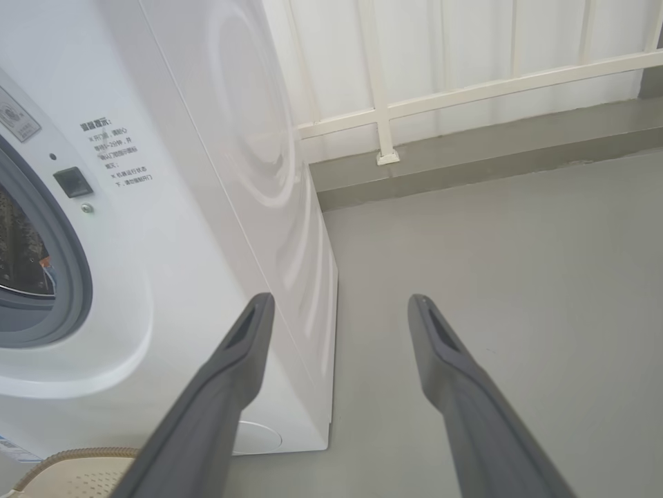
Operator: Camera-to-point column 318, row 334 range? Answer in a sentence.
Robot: In this image, the depth of point column 318, row 334 is roughly 54.4cm.
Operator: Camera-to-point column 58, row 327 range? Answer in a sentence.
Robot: In this image, the depth of point column 58, row 327 is roughly 36.4cm.
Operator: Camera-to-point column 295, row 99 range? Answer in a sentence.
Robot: In this image, the depth of point column 295, row 99 is roughly 113.2cm.
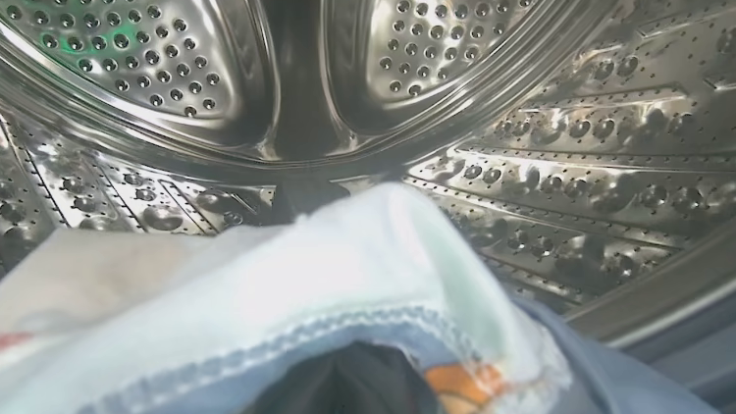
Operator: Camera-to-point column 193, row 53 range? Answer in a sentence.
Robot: In this image, the depth of point column 193, row 53 is roughly 35.5cm.
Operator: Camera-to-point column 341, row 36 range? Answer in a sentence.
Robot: In this image, the depth of point column 341, row 36 is roughly 35.9cm.
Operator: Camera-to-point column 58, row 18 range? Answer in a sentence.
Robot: In this image, the depth of point column 58, row 18 is roughly 32.7cm.
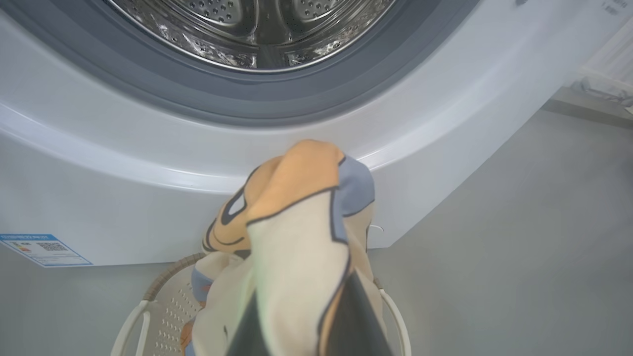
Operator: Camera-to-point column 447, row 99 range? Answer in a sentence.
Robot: In this image, the depth of point column 447, row 99 is roughly 23.8cm.
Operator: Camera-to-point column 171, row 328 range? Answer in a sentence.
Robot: In this image, the depth of point column 171, row 328 is roughly 30.2cm.
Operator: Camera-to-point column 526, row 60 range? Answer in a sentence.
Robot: In this image, the depth of point column 526, row 60 is roughly 20.0cm.
